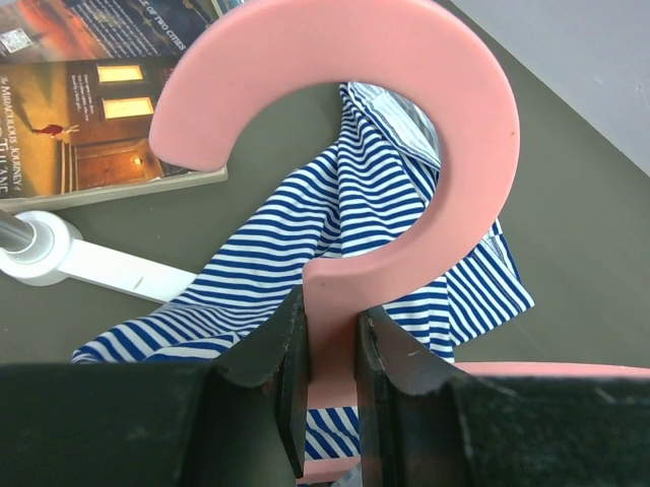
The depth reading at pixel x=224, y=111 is 8 centimetres.
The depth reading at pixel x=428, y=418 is 5 centimetres.
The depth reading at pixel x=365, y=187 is 37 centimetres.
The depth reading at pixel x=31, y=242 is 30 centimetres.
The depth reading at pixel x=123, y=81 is 36 centimetres.
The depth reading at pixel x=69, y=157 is 34 centimetres.
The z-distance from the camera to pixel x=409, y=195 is 35 centimetres.
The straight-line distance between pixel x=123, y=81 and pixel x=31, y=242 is 17 centimetres.
